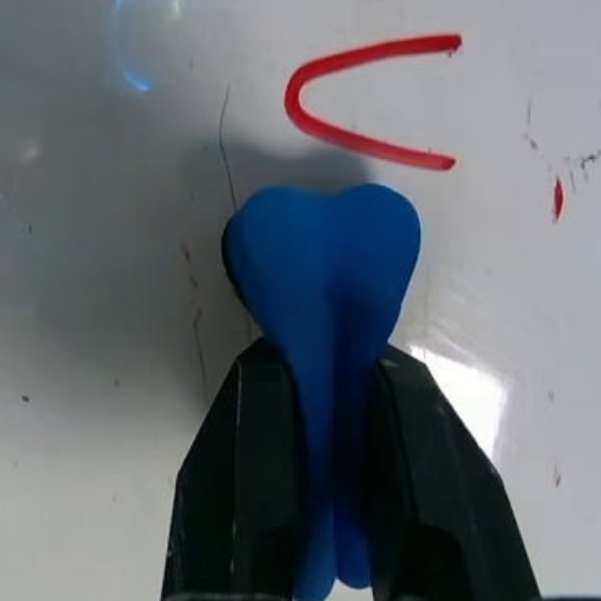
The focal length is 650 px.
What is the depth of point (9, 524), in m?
0.140
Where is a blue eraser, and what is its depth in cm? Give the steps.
Location: (321, 260)
Endpoints: (320, 192), (334, 581)
Apparent size = √((334 − 320)² + (581 − 192)²) = 389 px
Physical size ≈ 6.7 cm
Depth = focal length × physical size / apparent size = 650 × 6.7 / 389 = 11.2 cm
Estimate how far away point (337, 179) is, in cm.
12.9
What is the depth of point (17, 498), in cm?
13.9
